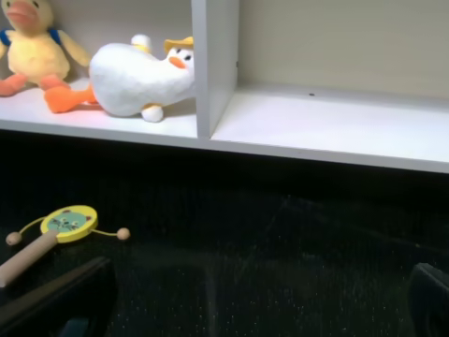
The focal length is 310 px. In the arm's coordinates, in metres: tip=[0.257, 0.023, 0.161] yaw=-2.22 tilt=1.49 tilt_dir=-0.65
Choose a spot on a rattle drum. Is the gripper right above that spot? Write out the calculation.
Rattle drum: at (53, 234)
Going straight down, the gripper lands: below the image
Error right in the image ≈ -0.198 m
Error up in the image ≈ 0.142 m
Image right, in the arm's axes = (cos(yaw), sin(yaw)) = (cos(-2.22), sin(-2.22)) = (-0.605, -0.797)
Image up, in the arm's axes = (-sin(yaw), cos(yaw)) = (0.797, -0.605)
Move = error right * image right + error up * image up = -0.198 * (-0.605, -0.797) + 0.142 * (0.797, -0.605) = (0.233, 0.072) m
Goal = tip + move = (0.257, 0.023) + (0.233, 0.072) = (0.490, 0.095) m
Distance to move = sqrt(0.233^2 + 0.072^2) = 0.244 m
Lined up (within 0.02 m)? 0.244 >= 0.02, so no
